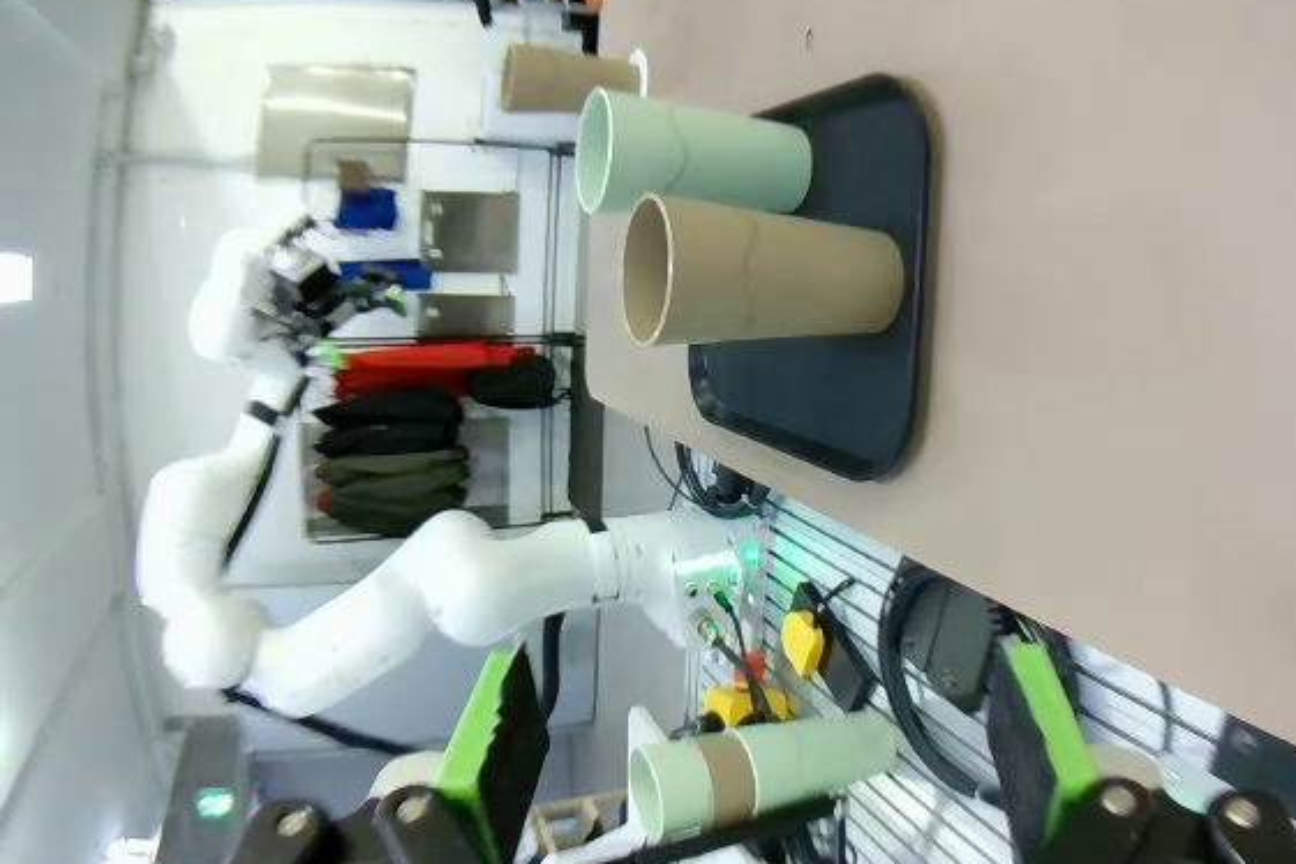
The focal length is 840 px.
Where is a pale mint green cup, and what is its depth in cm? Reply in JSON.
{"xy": [638, 146], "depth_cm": 51.6}
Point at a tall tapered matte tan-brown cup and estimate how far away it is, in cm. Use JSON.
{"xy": [710, 271], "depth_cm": 43.4}
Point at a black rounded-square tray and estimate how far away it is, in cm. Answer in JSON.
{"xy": [828, 400], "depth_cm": 58.8}
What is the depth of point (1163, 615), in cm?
34.0
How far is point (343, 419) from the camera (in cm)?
367.6
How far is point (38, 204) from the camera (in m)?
2.49
